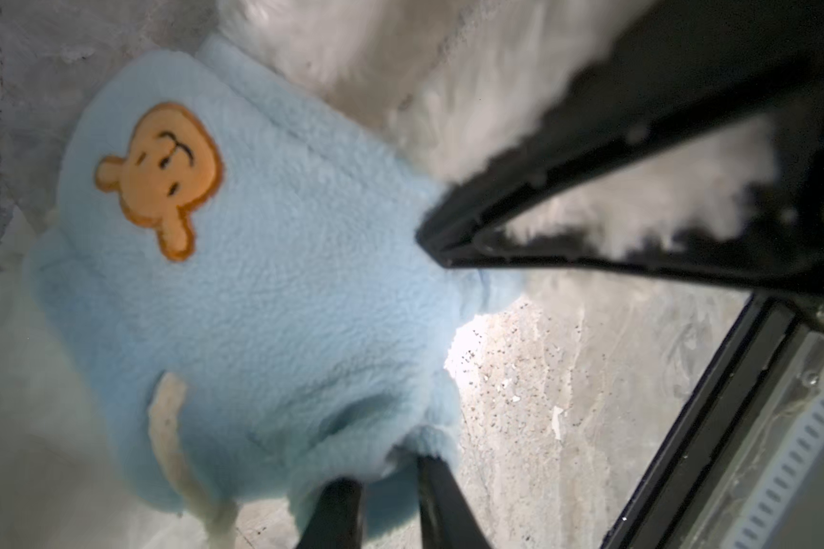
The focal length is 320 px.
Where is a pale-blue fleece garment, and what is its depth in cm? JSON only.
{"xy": [306, 316], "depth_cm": 7.6}
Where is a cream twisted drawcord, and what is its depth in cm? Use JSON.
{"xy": [204, 514], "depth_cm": 8.6}
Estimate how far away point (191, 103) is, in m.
0.084
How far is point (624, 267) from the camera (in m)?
0.069
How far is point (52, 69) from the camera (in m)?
0.152
